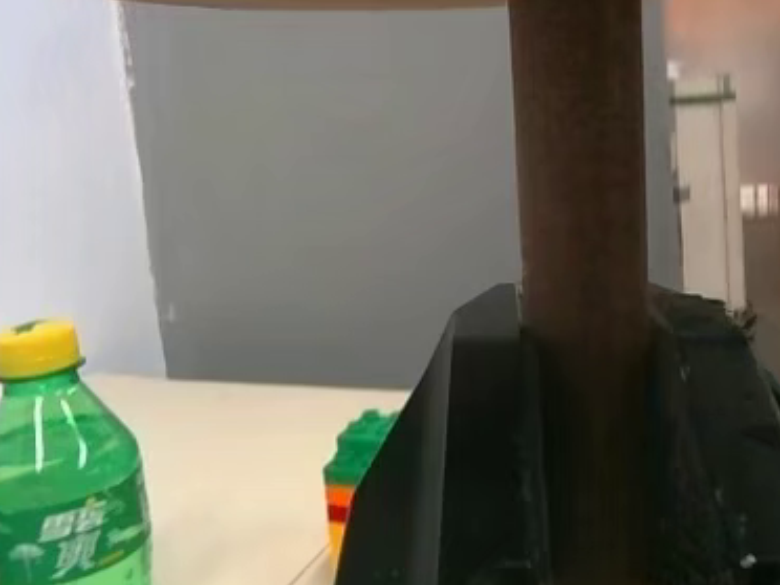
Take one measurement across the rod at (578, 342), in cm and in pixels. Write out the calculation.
Actual size: about 1.0 cm
Endpoints: (536, 344), (645, 340)
Size in the image = sqrt((645 - 536)^2 + (344 - 340)^2) = 109 px
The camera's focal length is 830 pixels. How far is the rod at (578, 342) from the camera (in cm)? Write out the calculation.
Distance from the camera = focal length * actual size / size in the image = 830 * 1.0 / 109 = 7.6 cm
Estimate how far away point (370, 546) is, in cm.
6.1
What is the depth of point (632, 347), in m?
0.078
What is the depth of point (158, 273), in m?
0.865
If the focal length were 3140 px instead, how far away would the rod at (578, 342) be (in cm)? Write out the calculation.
Distance from the camera = focal length * actual size / size in the image = 3140 * 1.0 / 109 = 28.8 cm
